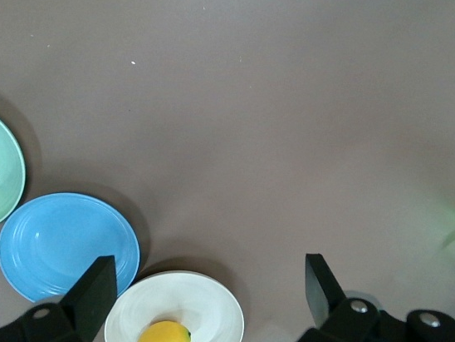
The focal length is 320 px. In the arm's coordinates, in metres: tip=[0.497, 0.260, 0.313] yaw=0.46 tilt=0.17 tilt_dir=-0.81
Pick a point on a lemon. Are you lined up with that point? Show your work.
Lemon: at (169, 329)
Going straight down, the gripper lands at: (210, 125)
Offset right in the image ≈ -0.078 m
Offset up in the image ≈ -0.327 m
Image right, in the arm's axes = (cos(yaw), sin(yaw)) = (cos(0.46), sin(0.46)) = (0.896, 0.444)
Image up, in the arm's axes = (-sin(yaw), cos(yaw)) = (-0.444, 0.896)
Move = offset right · image right + offset up · image up = -0.078 · (0.896, 0.444) + (-0.327) · (-0.444, 0.896) = (0.075, -0.328) m
Goal = tip + move = (0.497, 0.260) + (0.075, -0.328) = (0.572, -0.068) m
Length of the move = √(0.075² + (-0.328)²) = 0.336 m
Lined up (within 0.02 m)? 0.336 ≥ 0.02, so no
